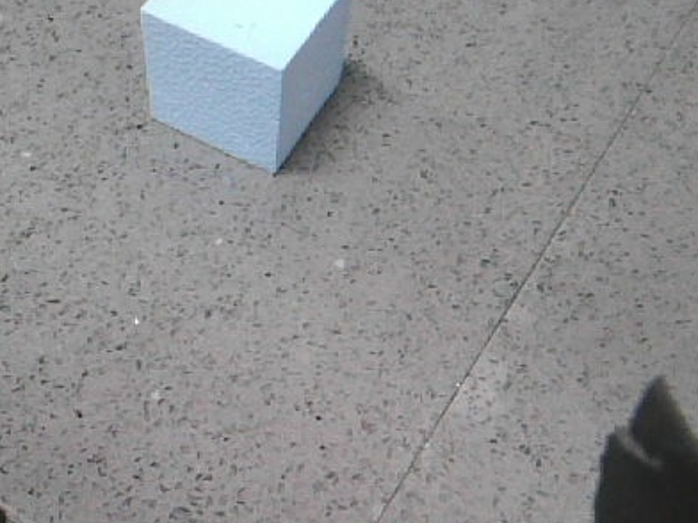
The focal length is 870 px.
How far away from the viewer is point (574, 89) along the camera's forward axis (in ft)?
1.321

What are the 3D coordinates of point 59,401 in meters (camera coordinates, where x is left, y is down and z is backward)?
(0.099, 0.048, -0.293)

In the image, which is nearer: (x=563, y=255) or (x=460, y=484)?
(x=460, y=484)

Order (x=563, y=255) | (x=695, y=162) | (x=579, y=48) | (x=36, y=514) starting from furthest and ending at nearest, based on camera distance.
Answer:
(x=579, y=48), (x=695, y=162), (x=563, y=255), (x=36, y=514)

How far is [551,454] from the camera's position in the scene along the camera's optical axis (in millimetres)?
307

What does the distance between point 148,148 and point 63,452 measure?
132 mm

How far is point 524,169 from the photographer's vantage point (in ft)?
1.227

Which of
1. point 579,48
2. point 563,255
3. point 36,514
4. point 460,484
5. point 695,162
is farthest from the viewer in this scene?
point 579,48

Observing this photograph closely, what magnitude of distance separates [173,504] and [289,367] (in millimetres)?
63

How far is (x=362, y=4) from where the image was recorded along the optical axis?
0.417 m

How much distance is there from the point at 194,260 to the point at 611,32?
0.757 ft

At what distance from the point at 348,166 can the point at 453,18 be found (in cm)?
10.5

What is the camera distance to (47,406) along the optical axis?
0.291 m

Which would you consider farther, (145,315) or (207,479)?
(145,315)

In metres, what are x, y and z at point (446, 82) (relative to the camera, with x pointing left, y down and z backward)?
(-0.043, -0.079, -0.396)

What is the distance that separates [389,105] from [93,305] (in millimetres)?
155

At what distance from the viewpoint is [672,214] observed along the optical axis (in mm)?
371

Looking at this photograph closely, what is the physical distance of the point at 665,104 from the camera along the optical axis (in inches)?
15.94

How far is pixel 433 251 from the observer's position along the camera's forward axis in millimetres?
346

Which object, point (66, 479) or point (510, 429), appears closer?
point (66, 479)

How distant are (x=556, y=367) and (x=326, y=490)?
97 millimetres

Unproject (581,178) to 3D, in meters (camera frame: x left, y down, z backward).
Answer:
(-0.096, -0.034, -0.375)

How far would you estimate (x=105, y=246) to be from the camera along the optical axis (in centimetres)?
32.8
